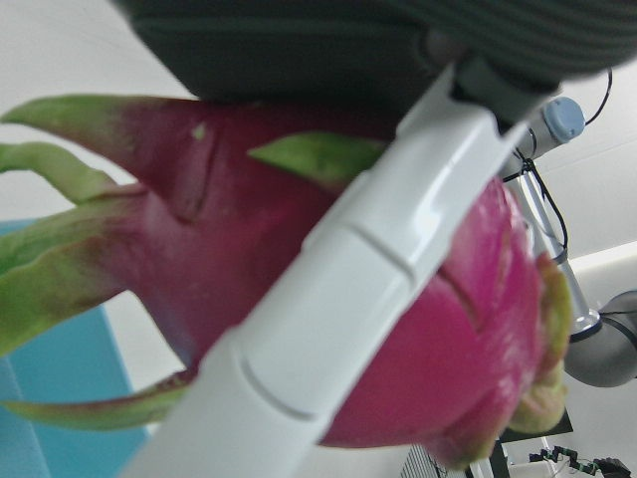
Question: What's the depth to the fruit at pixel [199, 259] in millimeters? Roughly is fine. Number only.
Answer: 97

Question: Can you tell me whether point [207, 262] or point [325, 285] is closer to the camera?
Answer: point [325, 285]

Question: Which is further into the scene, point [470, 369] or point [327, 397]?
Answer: point [470, 369]

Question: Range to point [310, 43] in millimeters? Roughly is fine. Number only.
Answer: 81

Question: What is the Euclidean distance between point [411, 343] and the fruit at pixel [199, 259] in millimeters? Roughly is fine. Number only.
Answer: 48

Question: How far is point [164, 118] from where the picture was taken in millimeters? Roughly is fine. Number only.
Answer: 106

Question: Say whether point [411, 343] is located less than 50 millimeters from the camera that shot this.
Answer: no

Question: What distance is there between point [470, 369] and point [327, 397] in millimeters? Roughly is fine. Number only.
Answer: 47

